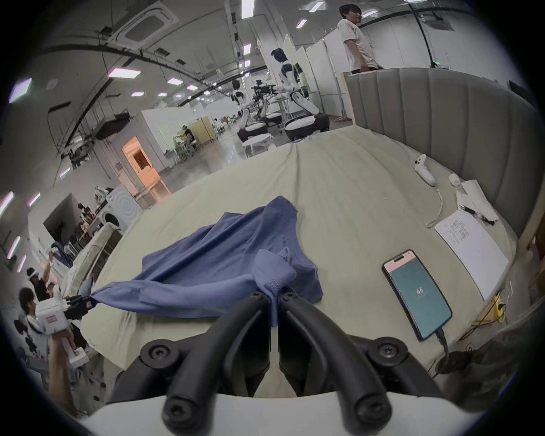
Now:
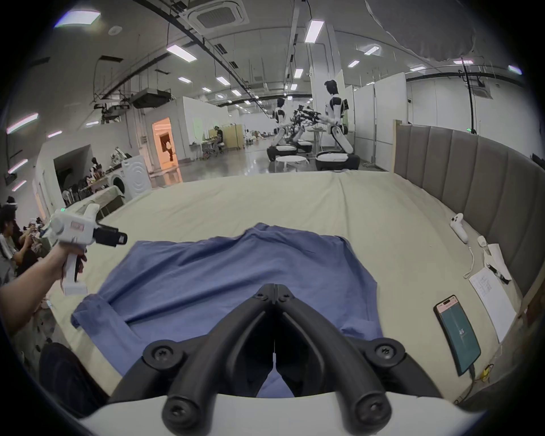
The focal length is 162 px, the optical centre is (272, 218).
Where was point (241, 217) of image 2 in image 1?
[211, 218]
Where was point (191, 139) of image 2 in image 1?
[164, 148]
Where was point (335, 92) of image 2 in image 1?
[284, 59]
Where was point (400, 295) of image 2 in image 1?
[340, 258]
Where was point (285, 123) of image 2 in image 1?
[246, 103]
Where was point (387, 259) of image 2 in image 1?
[330, 224]
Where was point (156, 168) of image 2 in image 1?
[140, 188]
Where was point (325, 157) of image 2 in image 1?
[292, 125]
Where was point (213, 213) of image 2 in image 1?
[190, 220]
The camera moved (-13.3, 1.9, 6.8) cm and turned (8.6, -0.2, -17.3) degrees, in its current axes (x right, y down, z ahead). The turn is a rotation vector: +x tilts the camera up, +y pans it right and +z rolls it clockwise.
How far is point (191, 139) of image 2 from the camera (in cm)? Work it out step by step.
In image 1: (164, 148)
Lens distortion: too large to triangulate
Depth by eye ≈ 613.9 cm
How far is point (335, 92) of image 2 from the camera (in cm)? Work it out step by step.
In image 1: (284, 59)
Lens distortion: too large to triangulate
Depth by eye ≈ 184.9 cm
